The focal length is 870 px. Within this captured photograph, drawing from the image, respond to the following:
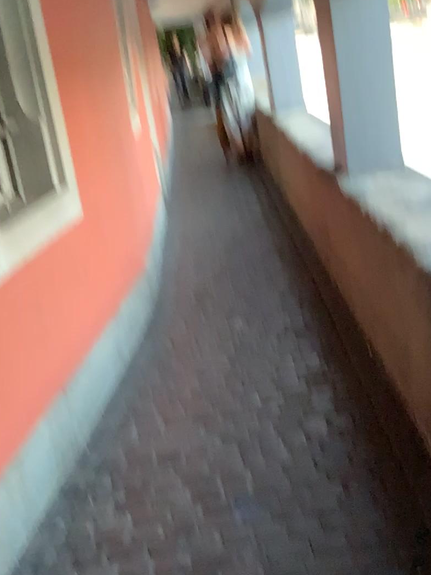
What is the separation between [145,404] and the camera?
3457 mm

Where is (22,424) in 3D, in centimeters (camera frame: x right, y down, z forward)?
(-61, 43, 274)

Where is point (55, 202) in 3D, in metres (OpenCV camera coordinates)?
(-0.59, -0.31, 3.24)

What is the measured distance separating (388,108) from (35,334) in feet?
7.35

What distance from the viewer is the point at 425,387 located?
268 cm

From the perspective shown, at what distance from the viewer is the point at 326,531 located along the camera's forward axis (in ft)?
7.85

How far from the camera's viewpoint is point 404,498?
2.49m

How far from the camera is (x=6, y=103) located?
322 centimetres

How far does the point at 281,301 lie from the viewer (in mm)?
4495

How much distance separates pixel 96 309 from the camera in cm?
373

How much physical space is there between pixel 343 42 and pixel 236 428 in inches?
78.2

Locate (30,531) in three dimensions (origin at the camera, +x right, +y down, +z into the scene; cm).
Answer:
(-56, 74, 260)

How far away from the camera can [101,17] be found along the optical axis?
4.50 metres

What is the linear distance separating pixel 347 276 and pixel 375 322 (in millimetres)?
579

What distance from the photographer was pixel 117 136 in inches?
175
